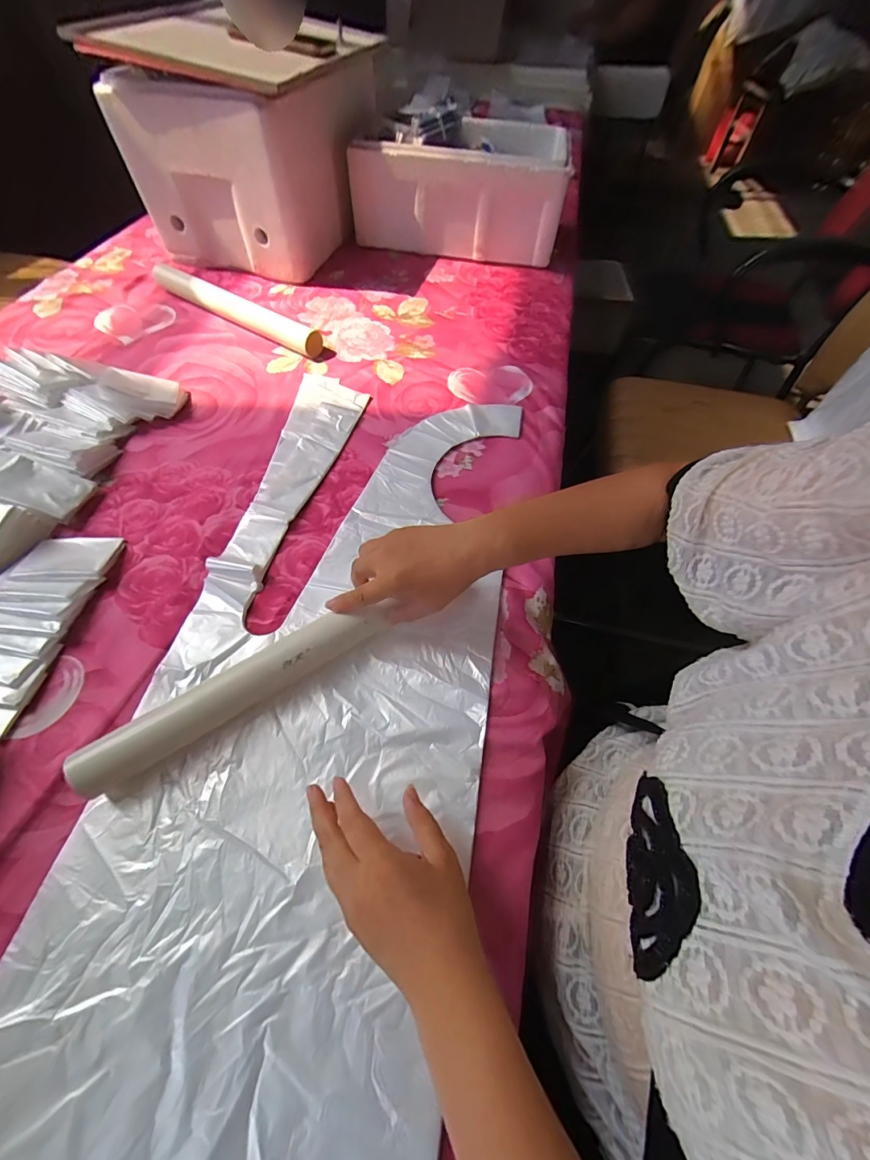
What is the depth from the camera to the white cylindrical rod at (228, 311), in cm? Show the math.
Edges: (153, 270), (323, 350)
Physical size across the line of sight ≈ 30.9 cm
Size in the image = √((323 − 153)² + (350 − 270)²) = 188 px
Focal length ≈ 420 px
Depth = focal length × physical size / size in the image = 420 × 30.9 / 188 = 69.0 cm
